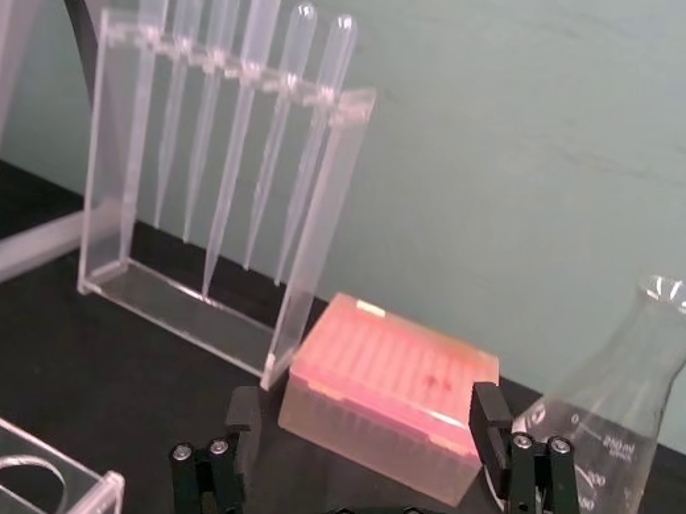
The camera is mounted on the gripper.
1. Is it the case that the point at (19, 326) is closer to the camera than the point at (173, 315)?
Yes.
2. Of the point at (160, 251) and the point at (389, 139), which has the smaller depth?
The point at (160, 251).
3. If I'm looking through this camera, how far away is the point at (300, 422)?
30.2 centimetres.
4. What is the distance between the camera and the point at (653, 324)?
25.2 centimetres.
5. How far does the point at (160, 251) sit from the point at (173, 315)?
9.4 centimetres.
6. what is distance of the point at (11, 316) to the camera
31.8 centimetres.
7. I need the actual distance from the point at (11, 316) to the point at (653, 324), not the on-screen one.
36.3 centimetres.
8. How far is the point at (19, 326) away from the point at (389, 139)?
47.9 centimetres.
